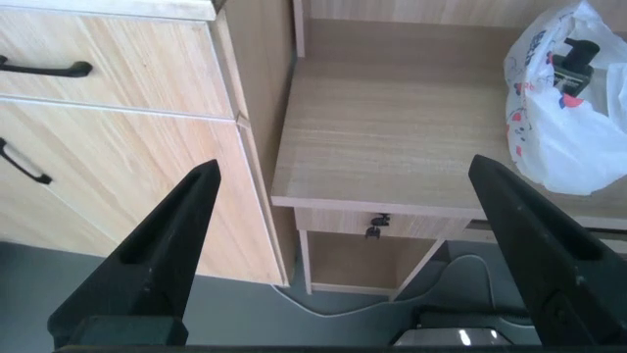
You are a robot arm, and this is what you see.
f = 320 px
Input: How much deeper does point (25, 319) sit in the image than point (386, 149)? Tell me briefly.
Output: It's 22.1 inches deeper.
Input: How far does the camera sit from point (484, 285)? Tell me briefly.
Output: It's about 43.6 inches away.
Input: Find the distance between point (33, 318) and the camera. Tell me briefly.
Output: Approximately 42.9 inches.
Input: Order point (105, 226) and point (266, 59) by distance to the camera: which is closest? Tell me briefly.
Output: Point (266, 59) is the nearer one.
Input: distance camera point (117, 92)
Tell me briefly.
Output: The depth is 15.7 inches.
